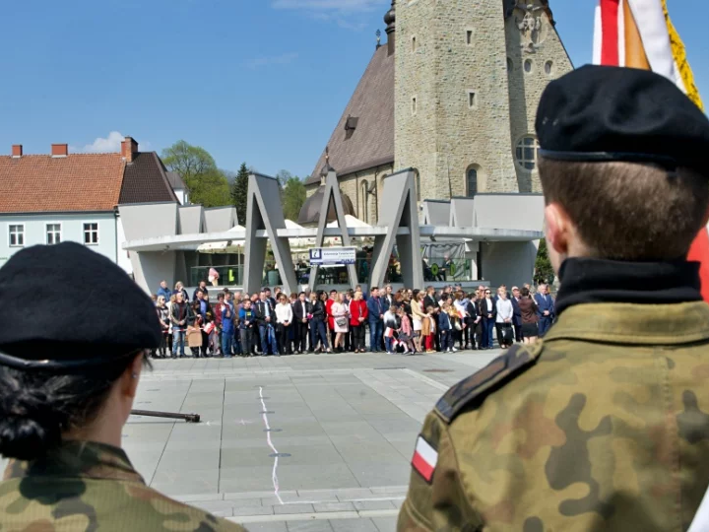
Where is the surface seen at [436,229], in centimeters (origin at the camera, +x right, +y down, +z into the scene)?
(326, -147, 3469)

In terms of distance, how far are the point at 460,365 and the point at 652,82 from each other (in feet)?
59.9

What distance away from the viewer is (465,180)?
5489 cm

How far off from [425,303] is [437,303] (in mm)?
530

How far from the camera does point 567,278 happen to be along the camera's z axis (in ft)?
5.86

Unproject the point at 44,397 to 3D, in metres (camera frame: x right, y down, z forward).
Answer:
(-0.63, 0.27, 1.76)

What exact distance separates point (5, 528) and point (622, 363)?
1228mm

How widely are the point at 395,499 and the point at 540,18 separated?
55106 mm

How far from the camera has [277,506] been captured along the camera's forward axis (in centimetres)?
729

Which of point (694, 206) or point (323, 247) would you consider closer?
point (694, 206)

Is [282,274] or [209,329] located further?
[282,274]

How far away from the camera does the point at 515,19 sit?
57517 mm

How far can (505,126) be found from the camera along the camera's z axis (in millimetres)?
55608

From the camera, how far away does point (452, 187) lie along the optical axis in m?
54.4

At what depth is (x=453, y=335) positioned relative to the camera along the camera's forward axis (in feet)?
82.1

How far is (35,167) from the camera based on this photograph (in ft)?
213

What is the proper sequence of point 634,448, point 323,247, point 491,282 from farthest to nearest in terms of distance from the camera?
1. point 491,282
2. point 323,247
3. point 634,448

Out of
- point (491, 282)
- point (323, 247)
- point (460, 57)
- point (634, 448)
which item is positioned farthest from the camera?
point (460, 57)

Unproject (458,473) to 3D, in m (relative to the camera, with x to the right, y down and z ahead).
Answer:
(0.19, 0.38, 1.60)

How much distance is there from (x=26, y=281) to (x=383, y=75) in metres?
74.3

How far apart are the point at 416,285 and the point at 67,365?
29.8m

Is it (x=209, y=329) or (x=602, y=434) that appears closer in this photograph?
(x=602, y=434)

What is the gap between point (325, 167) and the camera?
73.8 metres
